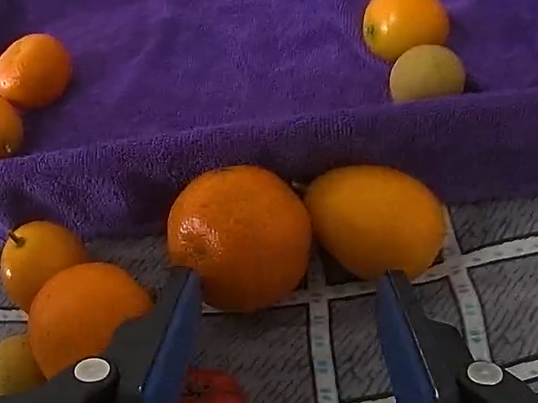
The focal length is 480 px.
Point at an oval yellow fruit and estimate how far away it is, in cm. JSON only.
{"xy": [377, 222], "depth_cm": 12.1}
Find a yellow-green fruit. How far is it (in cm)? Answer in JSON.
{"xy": [427, 73], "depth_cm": 15.3}
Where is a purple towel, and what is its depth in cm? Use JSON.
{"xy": [241, 22], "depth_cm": 22.9}
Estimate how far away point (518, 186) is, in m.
0.14
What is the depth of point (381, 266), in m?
0.12
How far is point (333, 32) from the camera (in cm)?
21.0
